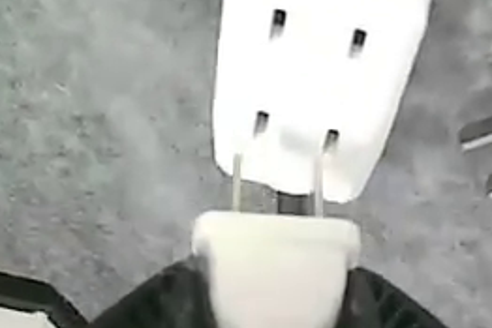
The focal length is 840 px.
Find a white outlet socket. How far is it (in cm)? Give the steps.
Location: (327, 45)
Edge pixels: (218, 28), (408, 75)
Apparent size = √((408 − 218)² + (75 − 28)²) = 196 px
True size ≈ 3.2 cm
Depth = focal length × true size ÷ apparent size = 840 × 3.2 ÷ 196 = 13.7 cm
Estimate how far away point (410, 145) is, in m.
0.17
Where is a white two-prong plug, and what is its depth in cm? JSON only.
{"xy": [276, 250], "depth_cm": 13.2}
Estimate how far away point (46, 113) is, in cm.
18.0
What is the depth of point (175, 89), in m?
0.17
